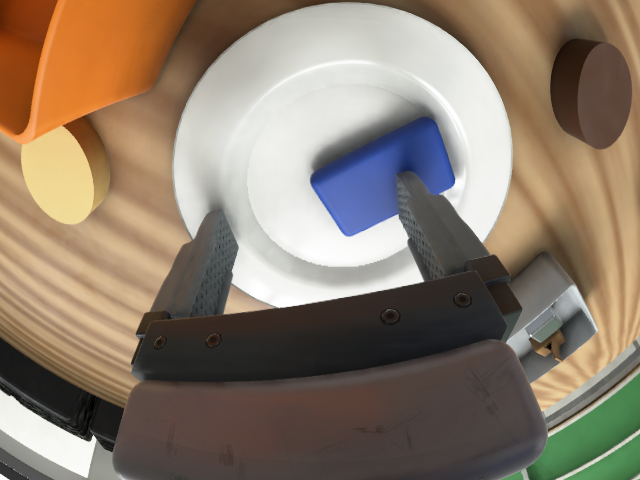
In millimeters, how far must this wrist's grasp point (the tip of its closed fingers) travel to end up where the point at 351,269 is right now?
62

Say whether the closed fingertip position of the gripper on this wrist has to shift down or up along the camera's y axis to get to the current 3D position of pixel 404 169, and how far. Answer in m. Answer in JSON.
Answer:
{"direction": "up", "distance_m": 0.021}

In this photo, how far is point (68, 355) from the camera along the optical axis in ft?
0.99

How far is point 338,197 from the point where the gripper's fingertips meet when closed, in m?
0.02

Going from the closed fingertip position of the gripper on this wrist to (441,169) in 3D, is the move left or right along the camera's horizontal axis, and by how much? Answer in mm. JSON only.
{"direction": "right", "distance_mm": 70}

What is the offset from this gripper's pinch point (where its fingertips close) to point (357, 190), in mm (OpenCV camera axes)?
(24, -11, -7)

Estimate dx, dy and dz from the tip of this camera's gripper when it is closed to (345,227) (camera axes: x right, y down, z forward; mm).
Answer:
(19, 8, 7)

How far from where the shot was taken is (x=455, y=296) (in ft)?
0.20

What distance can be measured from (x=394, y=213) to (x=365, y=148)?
41 mm

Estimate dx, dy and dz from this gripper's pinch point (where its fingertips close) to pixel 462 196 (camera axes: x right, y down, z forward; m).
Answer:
(0.092, -0.011, 0.004)

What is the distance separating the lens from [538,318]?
0.24m

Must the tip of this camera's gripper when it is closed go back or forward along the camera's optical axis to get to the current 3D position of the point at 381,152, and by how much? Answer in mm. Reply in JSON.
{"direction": "back", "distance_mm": 19}

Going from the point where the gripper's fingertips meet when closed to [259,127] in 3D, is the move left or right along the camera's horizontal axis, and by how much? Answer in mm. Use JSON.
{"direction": "left", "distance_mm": 26}

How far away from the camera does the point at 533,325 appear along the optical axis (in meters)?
0.25

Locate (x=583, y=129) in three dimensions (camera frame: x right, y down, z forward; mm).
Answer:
(167, -70, 113)

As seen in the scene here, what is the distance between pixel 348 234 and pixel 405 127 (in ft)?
0.22

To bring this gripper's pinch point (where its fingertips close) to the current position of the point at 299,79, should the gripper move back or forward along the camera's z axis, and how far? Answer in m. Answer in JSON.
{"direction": "back", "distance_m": 0.036}

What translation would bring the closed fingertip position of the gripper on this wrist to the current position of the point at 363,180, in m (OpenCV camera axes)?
(0.027, -0.015, -0.010)

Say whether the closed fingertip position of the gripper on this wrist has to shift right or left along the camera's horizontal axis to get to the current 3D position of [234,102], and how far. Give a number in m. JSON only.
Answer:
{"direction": "left", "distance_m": 0.036}

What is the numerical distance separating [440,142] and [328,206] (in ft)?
0.23
